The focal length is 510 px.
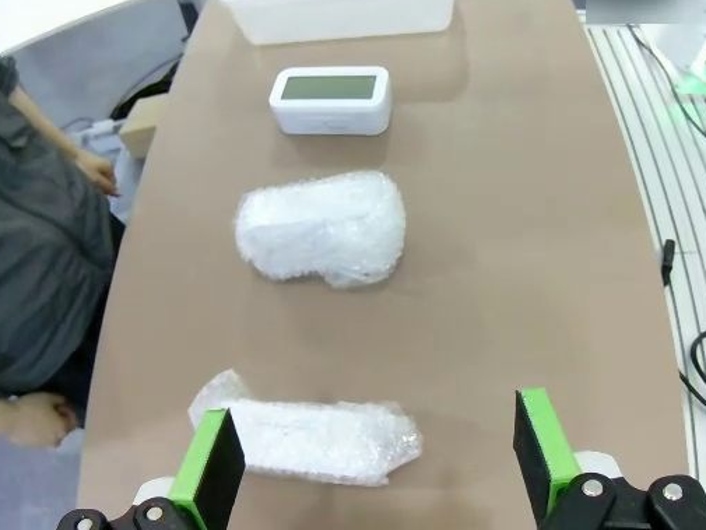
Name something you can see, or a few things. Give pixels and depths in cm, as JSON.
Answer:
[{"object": "unwrapped white clock", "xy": [330, 98], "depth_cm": 55.3}]

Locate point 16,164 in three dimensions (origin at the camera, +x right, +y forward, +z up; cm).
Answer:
(-40.3, 50.6, 12.0)

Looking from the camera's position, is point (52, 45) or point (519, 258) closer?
point (519, 258)

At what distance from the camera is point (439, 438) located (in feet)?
1.377

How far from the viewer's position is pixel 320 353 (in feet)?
1.550

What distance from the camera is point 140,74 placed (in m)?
2.202

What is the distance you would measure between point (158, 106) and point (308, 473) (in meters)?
1.627

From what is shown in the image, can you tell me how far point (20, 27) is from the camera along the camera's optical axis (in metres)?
0.958

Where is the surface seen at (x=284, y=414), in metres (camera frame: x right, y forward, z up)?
(-0.052, 0.373, -0.113)

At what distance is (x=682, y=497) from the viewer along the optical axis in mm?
80

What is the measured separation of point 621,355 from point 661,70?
61.3 cm

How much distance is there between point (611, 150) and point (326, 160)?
33.0 centimetres

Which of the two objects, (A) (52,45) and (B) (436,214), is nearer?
(B) (436,214)

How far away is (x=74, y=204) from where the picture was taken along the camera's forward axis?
0.606 metres

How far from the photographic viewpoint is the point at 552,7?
64.5 centimetres

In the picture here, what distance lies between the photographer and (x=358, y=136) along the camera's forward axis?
582 mm

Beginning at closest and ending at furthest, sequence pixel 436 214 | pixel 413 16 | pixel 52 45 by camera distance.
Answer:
pixel 436 214 < pixel 413 16 < pixel 52 45

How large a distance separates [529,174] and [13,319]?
0.615m
